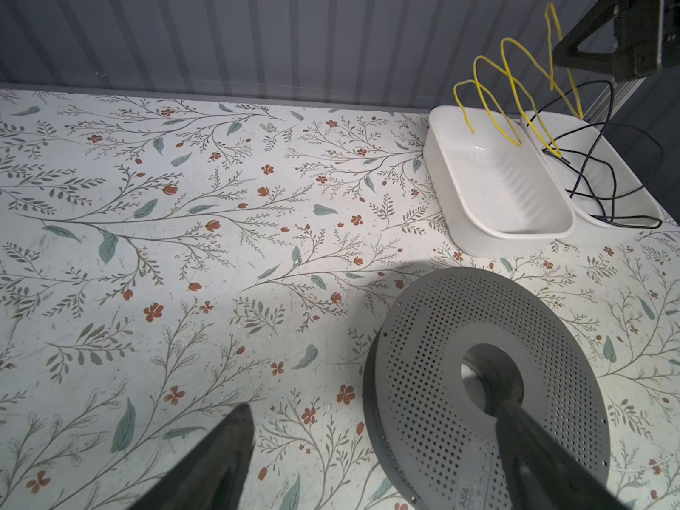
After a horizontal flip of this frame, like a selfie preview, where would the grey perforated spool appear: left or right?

Left.

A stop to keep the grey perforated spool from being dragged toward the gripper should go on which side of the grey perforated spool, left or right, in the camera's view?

Left.

